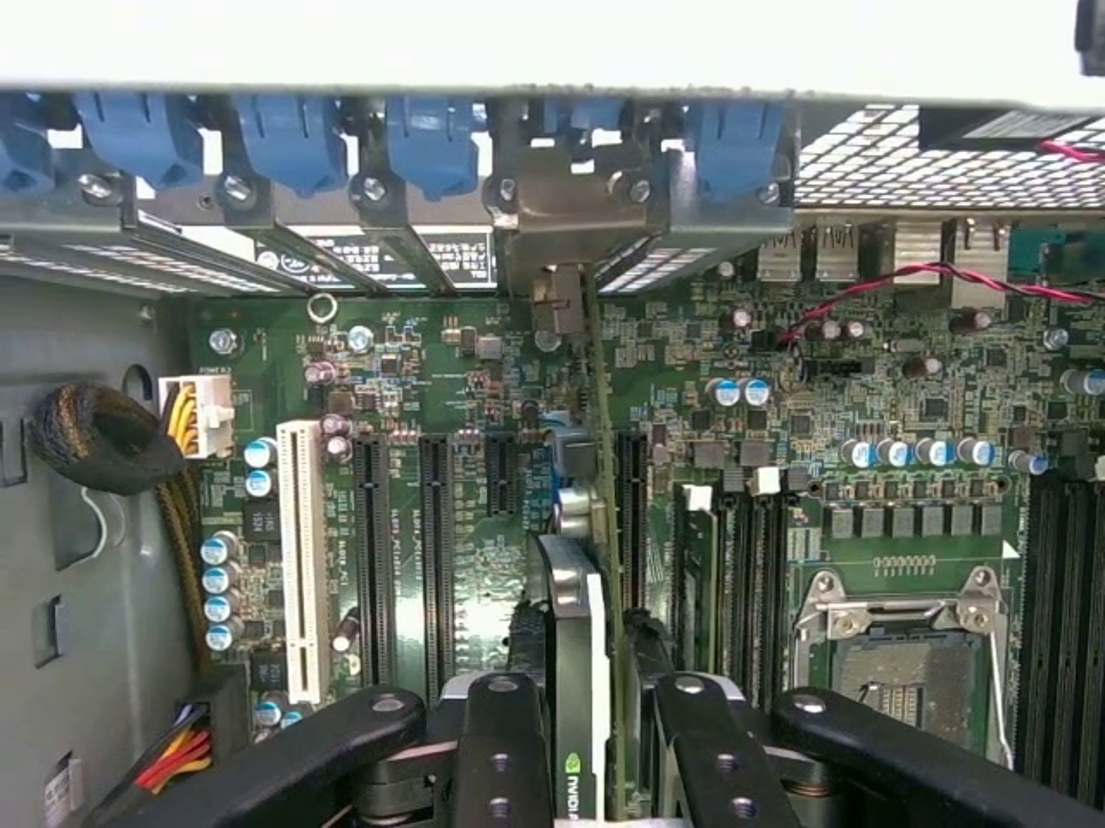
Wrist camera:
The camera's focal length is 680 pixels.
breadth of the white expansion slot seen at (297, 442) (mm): 12
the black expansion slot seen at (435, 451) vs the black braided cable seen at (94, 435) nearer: black braided cable
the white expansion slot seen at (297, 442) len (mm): 86
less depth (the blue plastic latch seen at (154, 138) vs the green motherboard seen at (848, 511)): blue plastic latch
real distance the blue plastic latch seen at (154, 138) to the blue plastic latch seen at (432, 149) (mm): 36
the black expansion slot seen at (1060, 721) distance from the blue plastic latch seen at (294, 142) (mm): 296
